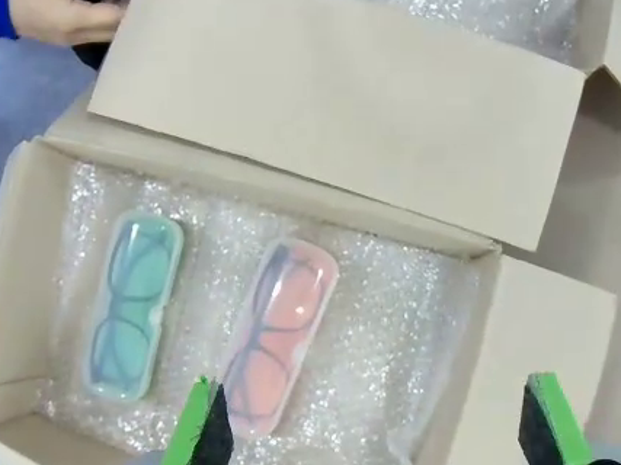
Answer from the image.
Please report the distance between the lens and the mint-green case. Give it in millimetres.
Answer:
~440 mm
Say how far the spot at pixel column 0, row 249 is from the spot at pixel column 421, row 288. Give it in millimetres.
Answer:
~349 mm
Estimate the camera's range to the spot at pixel column 265, row 289. Give it in millimetres.
Answer:
~428 mm
